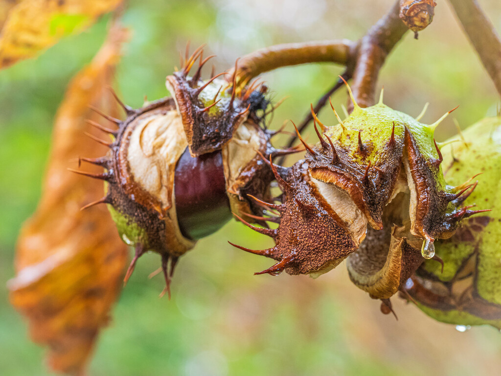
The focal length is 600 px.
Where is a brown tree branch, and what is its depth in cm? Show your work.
Pixel: (291, 57)
Edges: (229, 70), (352, 45)
Size in the image = sqrt((352 - 229)^2 + (70 - 45)^2) = 126 px
Physical size ≈ 3.7 cm
Distance = focal length * physical size / size in the image = 600 * 3.7 / 126 = 17.6 cm
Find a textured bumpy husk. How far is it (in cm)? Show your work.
Pixel: (362, 195)
Edges: (262, 271), (440, 151)
Size in the image = sqrt((440 - 262)^2 + (271 - 151)^2) = 215 px
Physical size ≈ 4.9 cm
Distance = focal length * physical size / size in the image = 600 * 4.9 / 215 = 13.7 cm
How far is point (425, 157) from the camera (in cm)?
13.5
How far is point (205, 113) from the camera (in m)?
0.152
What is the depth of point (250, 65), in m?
0.172
